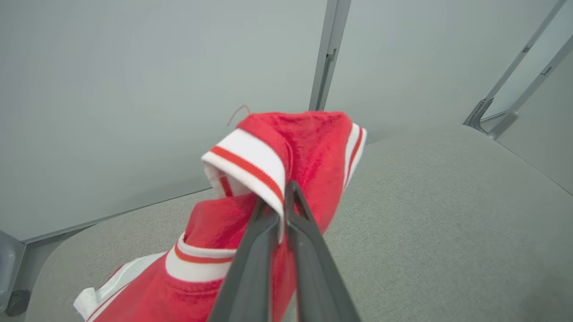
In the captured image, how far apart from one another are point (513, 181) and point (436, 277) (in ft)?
1.295

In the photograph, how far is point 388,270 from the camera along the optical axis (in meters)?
0.326

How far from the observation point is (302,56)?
548mm

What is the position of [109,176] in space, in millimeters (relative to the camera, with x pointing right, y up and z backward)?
(-452, -57, -567)

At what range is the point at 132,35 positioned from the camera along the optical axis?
1.253ft

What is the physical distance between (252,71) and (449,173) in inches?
20.42

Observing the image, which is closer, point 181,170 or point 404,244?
point 404,244

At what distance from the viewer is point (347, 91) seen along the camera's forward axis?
70.1cm

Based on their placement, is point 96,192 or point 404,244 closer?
point 404,244

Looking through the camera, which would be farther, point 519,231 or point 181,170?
point 181,170

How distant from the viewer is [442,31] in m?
0.659

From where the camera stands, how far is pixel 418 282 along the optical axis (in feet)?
1.043

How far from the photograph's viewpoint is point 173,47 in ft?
1.384

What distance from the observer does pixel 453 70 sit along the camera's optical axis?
0.810 m

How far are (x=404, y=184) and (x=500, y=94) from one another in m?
0.951

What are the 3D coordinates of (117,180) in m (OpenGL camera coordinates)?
(-0.445, -0.068, -0.585)

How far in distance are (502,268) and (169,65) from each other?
0.705 m
